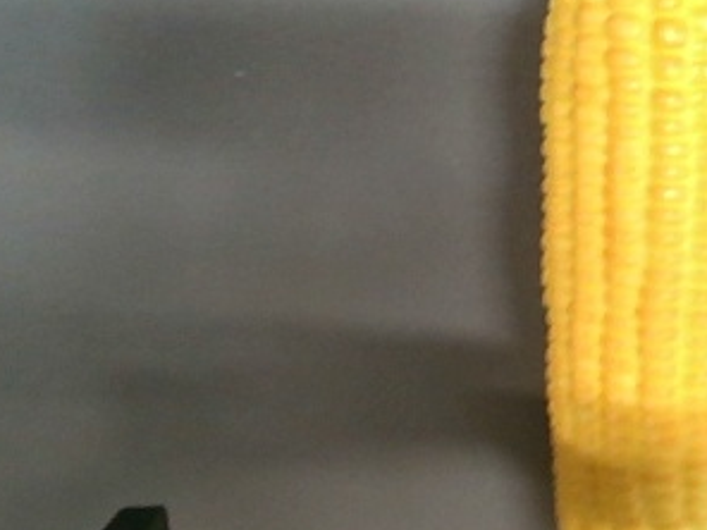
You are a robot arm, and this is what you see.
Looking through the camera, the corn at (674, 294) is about 6.2 inches away.
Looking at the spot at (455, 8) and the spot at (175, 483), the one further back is the spot at (175, 483).
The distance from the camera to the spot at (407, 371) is 8.6 inches.
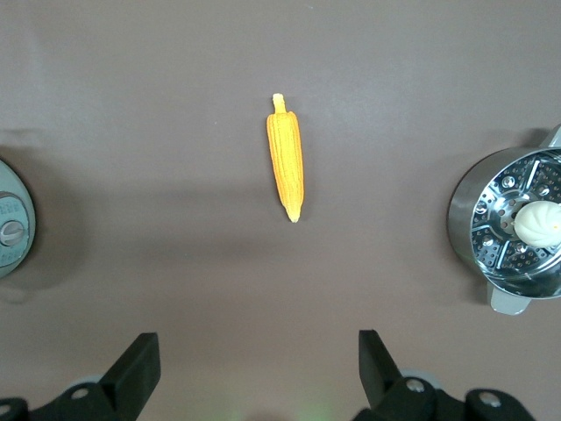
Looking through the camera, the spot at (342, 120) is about 22.0 inches away.
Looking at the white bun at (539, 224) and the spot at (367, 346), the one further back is the white bun at (539, 224).
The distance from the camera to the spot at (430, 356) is 25.2 inches.
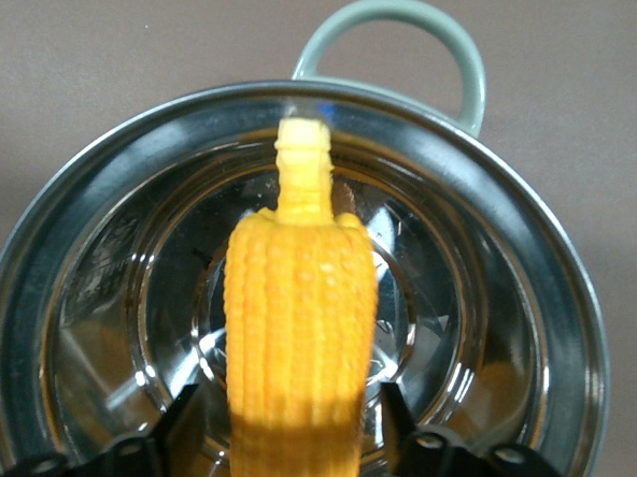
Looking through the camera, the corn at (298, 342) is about 5.8 inches away.
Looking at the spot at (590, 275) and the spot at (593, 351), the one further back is the spot at (590, 275).
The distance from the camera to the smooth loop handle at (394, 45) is 10.3 inches.
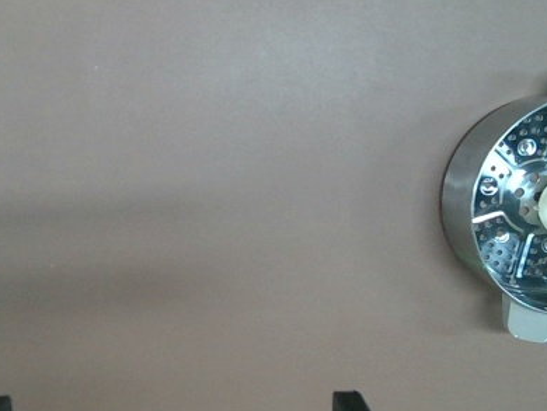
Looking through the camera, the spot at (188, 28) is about 23.5 inches away.
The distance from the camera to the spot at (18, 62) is 23.0 inches.
